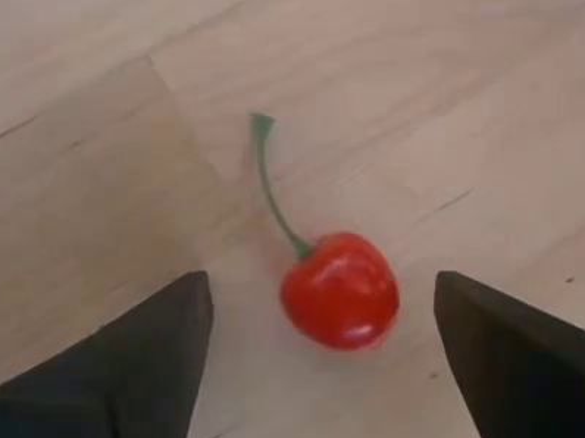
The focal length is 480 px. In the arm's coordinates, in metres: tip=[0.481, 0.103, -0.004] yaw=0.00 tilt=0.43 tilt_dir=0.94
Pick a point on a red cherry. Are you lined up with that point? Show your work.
Red cherry: pixel (341, 290)
Going straight down, the gripper lands at: (312, 294)
Offset right in the picture ≈ 0.001 m
Offset up in the picture ≈ 0.003 m
Picture right, in the arm's axes = (cos(yaw), sin(yaw)) = (cos(0.00), sin(0.00)) = (1.000, 0.000)
Picture up, in the arm's axes = (-sin(yaw), cos(yaw)) = (0.000, 1.000)
Move = offset right × picture right + offset up × picture up = 0.001 × (1.000, 0.000) + 0.003 × (0.000, 1.000) = (0.001, 0.003) m
New position = tip + move = (0.481, 0.103) + (0.001, 0.003) = (0.482, 0.106) m
Distance to move = √(0.001² + 0.003²) = 0.003 m
Lined up (within 0.02 m)? 0.003 < 0.02, so yes
